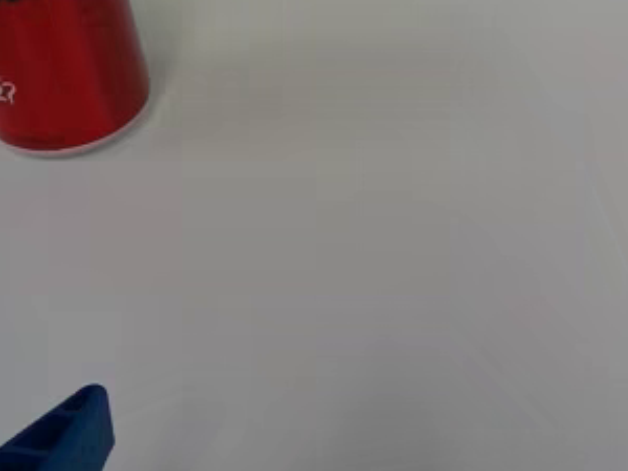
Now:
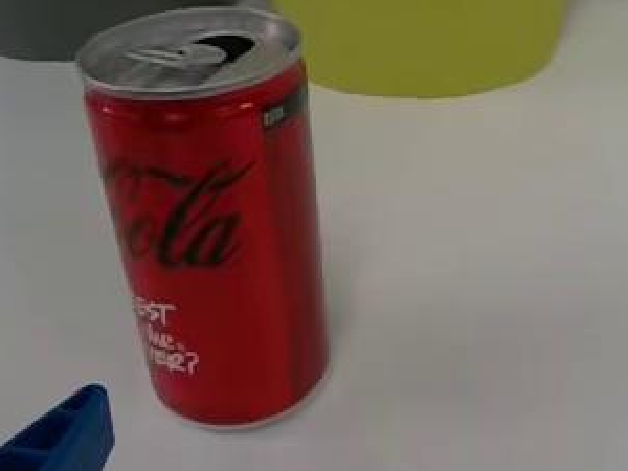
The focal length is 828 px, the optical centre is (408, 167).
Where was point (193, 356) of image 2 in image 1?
[10, 86]
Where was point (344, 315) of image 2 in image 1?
[167, 63]
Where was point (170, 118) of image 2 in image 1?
out of view
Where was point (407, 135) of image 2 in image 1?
out of view
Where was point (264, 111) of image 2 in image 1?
out of view
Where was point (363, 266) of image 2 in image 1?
[188, 24]
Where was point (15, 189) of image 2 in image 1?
out of view
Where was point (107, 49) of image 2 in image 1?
out of view
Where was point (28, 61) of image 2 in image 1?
out of view
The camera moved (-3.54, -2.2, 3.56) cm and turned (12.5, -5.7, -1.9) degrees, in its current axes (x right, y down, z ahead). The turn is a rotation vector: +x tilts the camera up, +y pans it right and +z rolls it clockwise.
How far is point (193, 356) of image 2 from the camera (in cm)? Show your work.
Match in image 1: (10, 86)
Lens distortion: small
Without the rotation = (10, 86) rotated by (-12.5, 5.7, 1.9) degrees = (107, 256)
Disparity in y = 256 - 356 = -100 px
Pixels from centre = 256 - 167 = 89 px
Depth = (focal length · move down - pixels from centre · move ahead) / disparity = (828 · (-2.2) - 89 · 3.56) / (-100) = (-1821.6 - 316.84) / (-100) = -2138.44 / (-100) = 21.4 cm
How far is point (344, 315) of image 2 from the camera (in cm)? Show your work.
Match in image 1: (167, 63)
Lens distortion: small
Without the rotation = (167, 63) rotated by (-12.5, 5.7, 1.9) degrees = (256, 238)
Disparity in x = 256 - 344 = -88 px
Pixels from centre = 256 - 408 = -152 px
Depth = (focal length · move right - pixels from centre · move ahead) / disparity = (828 · (-3.54) - (-152) · 3.56) / (-88) = (-2931.12 - (-541.12)) / (-88) = -2390 / (-88) = 27.2 cm
